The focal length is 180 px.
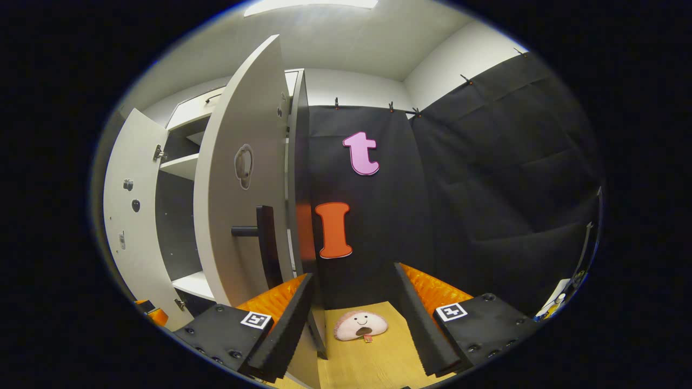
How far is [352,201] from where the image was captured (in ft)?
2.69

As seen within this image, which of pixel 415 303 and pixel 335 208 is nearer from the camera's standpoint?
pixel 415 303

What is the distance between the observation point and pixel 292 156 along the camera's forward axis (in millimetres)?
317

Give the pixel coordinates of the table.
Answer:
(379,362)

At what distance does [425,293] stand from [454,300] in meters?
0.02

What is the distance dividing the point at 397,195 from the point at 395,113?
1.967 feet

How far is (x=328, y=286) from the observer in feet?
2.51

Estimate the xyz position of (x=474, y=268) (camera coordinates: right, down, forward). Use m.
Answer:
(0.599, 0.373, 0.581)

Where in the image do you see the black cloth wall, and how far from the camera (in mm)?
(487, 188), 557 mm

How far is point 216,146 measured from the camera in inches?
3.97

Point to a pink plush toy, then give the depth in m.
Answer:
(360, 325), 0.489 m

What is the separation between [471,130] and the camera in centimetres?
56.4

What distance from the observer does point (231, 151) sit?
12.7 cm

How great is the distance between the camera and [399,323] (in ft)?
1.85

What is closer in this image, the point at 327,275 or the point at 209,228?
the point at 209,228

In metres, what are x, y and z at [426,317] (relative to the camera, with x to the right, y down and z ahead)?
(0.042, 0.071, 0.062)

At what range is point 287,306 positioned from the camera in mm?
84

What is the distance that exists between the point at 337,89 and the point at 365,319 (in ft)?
5.35

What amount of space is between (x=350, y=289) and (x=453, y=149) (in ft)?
3.11

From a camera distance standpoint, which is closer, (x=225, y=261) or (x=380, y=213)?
(x=225, y=261)
